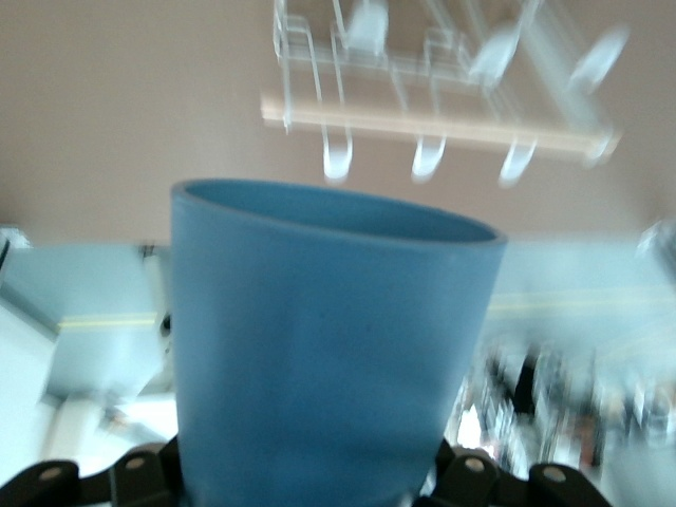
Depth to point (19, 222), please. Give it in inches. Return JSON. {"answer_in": 21.3}
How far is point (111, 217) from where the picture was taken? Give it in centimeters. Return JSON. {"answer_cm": 55.2}
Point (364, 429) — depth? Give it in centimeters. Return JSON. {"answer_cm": 8.2}
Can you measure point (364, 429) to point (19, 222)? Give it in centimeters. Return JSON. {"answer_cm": 63.7}
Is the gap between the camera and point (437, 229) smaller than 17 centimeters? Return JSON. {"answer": true}
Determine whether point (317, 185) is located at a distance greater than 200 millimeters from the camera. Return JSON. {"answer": true}
